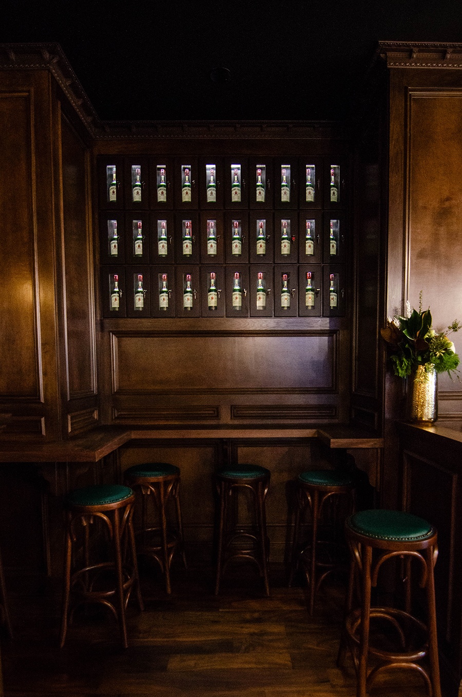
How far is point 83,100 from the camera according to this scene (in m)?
3.04

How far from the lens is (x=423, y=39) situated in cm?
255

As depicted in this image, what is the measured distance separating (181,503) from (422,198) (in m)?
2.70

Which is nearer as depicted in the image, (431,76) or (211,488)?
(431,76)

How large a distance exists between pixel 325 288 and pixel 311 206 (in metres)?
0.63

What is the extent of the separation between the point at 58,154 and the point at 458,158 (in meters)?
2.46

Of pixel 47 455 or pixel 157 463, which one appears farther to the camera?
pixel 157 463

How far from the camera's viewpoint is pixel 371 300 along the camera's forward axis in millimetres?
2965

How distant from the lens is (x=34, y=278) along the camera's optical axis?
2.76m

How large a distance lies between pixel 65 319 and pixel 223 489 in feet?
4.86

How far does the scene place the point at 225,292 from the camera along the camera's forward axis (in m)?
3.39

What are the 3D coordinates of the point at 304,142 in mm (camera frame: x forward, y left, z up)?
(3367, -552, 1557)

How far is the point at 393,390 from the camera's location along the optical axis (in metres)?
2.70

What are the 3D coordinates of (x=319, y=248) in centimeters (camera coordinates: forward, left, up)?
(337, -67, 76)

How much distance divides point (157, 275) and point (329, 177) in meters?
1.49

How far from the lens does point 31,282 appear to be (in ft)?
9.06

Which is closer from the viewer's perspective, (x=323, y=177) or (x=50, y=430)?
(x=50, y=430)

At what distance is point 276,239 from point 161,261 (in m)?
0.89

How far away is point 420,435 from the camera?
234 cm

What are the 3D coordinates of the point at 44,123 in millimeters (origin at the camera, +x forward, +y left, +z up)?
(2715, 1135, 1371)

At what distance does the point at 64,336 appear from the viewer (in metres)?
2.84
